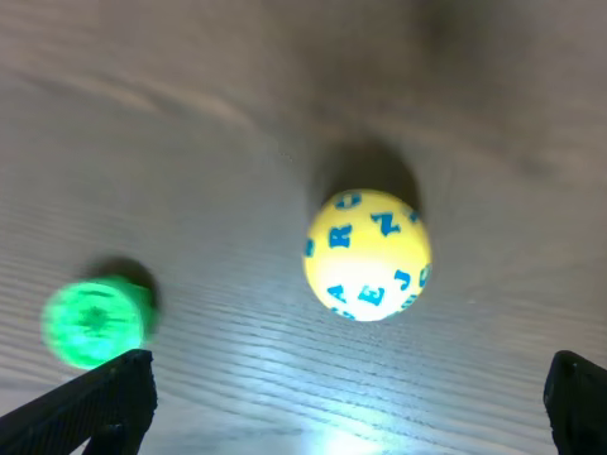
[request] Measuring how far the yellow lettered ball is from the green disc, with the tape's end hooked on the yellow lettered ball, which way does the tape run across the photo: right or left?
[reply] Left.
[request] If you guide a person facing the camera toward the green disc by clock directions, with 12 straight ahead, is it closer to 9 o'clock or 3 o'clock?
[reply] 3 o'clock.
